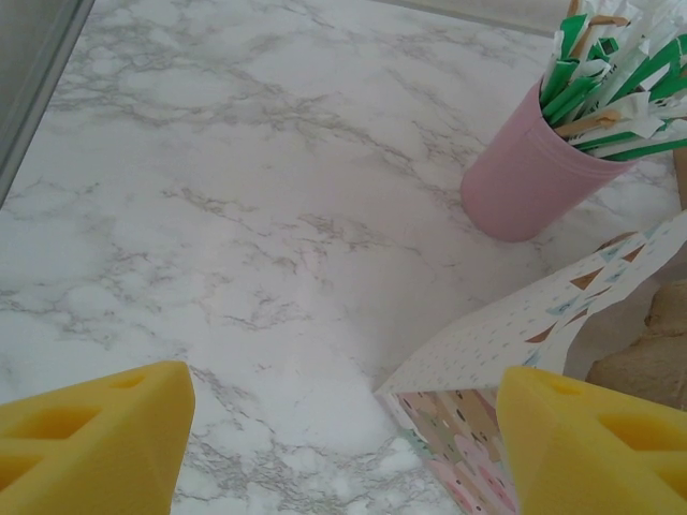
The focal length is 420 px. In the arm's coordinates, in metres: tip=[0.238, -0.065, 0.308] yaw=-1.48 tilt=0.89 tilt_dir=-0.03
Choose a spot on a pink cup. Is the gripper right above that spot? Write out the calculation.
Pink cup: at (530, 177)
Going straight down, the gripper lands at: (295, 409)
Gap right in the image ≈ 0.187 m
Gap up in the image ≈ 0.190 m
Image right, in the arm's axes = (cos(yaw), sin(yaw)) = (cos(-1.48), sin(-1.48)) = (0.091, -0.996)
Image up, in the arm's axes = (-sin(yaw), cos(yaw)) = (0.996, 0.091)
Move = gap right · image right + gap up · image up = 0.187 · (0.091, -0.996) + 0.190 · (0.996, 0.091) = (0.206, -0.169) m
Goal = tip + move = (0.238, -0.065) + (0.206, -0.169) = (0.444, -0.234) m
Length of the move = √(0.206² + (-0.169)²) = 0.266 m
Lined up (within 0.02 m)? 0.266 ≥ 0.02, so no
